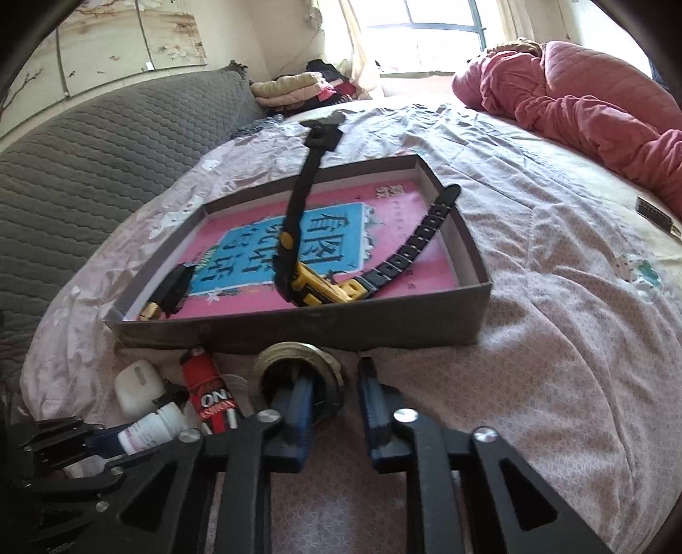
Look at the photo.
Question: Can you tell how far the point at 406,174 is from the camera? Roughly is fine.
Answer: Around 27 centimeters.

Question: Do you think the point at 479,439 or the point at 400,140 is closer to the camera?
Answer: The point at 479,439 is closer to the camera.

Question: When you look at this picture and think about how far things are from the camera, which would you say is nearer, the point at 330,145 or the point at 363,219?
Answer: The point at 330,145 sits closer.

Question: camera to the point at 301,142 distance pls
Roughly is fine.
Answer: That's 57 centimeters.

Question: Tell me the distance from the viewpoint to the point at 304,148. Roughly is fine.
Answer: Estimated at 52 centimeters.

Question: How far is the point at 330,145 located from the point at 301,142? Roughly is fine.
Answer: Straight line: 58 centimeters.

